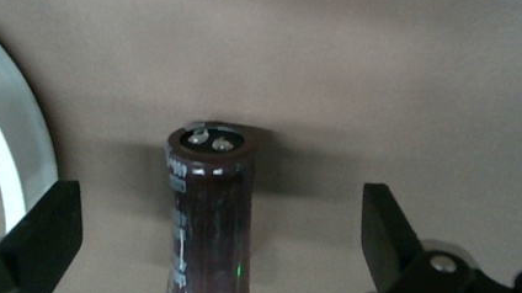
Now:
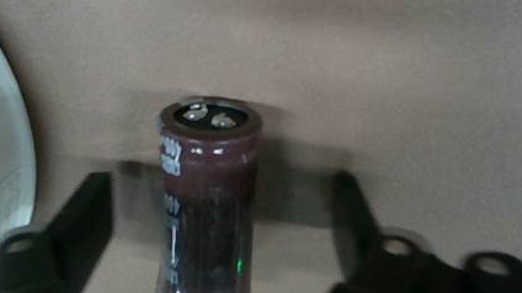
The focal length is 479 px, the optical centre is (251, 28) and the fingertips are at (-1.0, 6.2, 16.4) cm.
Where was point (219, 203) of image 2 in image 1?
[220, 216]
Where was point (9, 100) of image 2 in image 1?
[29, 116]
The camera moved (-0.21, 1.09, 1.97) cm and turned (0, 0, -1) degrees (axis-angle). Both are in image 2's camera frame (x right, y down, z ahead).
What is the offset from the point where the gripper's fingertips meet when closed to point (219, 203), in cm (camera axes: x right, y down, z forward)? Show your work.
Same point in image 1: (220, 216)
Lens distortion: small
Corrected for the turn = (220, 216) rotated by (0, 0, 1) degrees = (217, 215)
Disparity in y = 215 - 203 = 12 px
Pixels from centre = 215 - 28 = 187 px
Depth = (focal length * move down - pixels from centre * move ahead) / disparity = (479 * 1.09 - 187 * 1.97) / 12 = (522.11 - 368.39) / 12 = 153.72 / 12 = 12.8 cm
Right of the camera = (x - centre x) * depth / focal length = (219 - 251) * 12.8 / 479 = -0.9 cm
Down from the camera = (y - centre y) * depth / focal length = (203 - 28) * 12.8 / 479 = 4.7 cm
Offset = (right, down, depth) - fingertips = (-0.9, 4.7, 12.8) - (-1.0, 6.2, 16.4) = (0.1, -1.5, -3.6) cm
Would closing now pinch that exact spot? no
